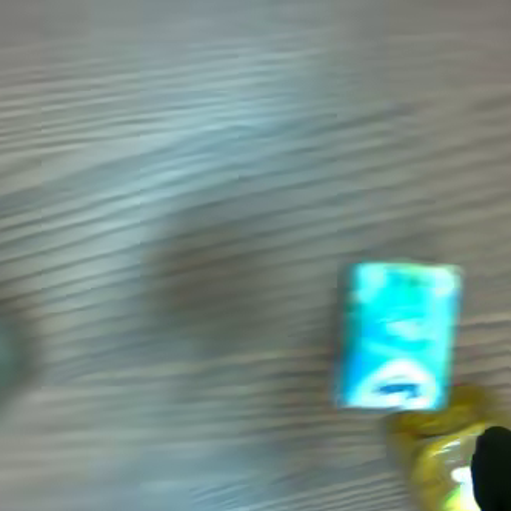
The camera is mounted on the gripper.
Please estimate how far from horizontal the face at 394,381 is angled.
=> approx. 4 deg
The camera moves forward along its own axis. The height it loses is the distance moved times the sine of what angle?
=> approx. 83 deg
